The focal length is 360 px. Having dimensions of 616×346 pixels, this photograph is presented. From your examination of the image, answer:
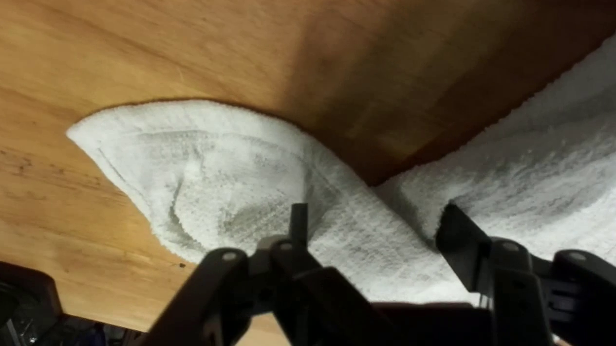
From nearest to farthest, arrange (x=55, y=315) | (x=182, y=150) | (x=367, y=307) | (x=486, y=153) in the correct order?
(x=367, y=307), (x=486, y=153), (x=182, y=150), (x=55, y=315)

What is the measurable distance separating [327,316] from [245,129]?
99 mm

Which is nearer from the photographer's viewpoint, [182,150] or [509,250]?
[509,250]

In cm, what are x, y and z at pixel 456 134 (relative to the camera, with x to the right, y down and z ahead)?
(6.4, -1.7, 15.3)

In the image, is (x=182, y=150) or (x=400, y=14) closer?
(x=400, y=14)

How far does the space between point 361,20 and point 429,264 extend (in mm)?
110

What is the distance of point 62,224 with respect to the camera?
0.23 metres

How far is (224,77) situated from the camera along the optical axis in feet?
0.48

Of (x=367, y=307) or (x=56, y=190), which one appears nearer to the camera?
(x=367, y=307)

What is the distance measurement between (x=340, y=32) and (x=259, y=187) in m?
0.09

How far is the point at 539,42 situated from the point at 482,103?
28 mm

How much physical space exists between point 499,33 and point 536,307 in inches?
3.51

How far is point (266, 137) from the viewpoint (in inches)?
6.40

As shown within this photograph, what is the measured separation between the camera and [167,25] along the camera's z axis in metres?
0.13

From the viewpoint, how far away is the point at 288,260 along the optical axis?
0.11m

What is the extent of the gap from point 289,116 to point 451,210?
0.266 ft

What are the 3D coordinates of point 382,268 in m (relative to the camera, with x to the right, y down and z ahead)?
(0.035, 0.045, 0.168)

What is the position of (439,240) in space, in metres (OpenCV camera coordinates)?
(0.060, 0.031, 0.162)

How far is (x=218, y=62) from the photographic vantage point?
0.14 metres

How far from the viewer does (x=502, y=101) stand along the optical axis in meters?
0.14

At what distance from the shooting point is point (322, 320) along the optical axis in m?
0.09

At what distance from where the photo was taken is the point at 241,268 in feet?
0.36

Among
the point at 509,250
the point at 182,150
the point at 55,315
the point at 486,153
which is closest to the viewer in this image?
the point at 509,250
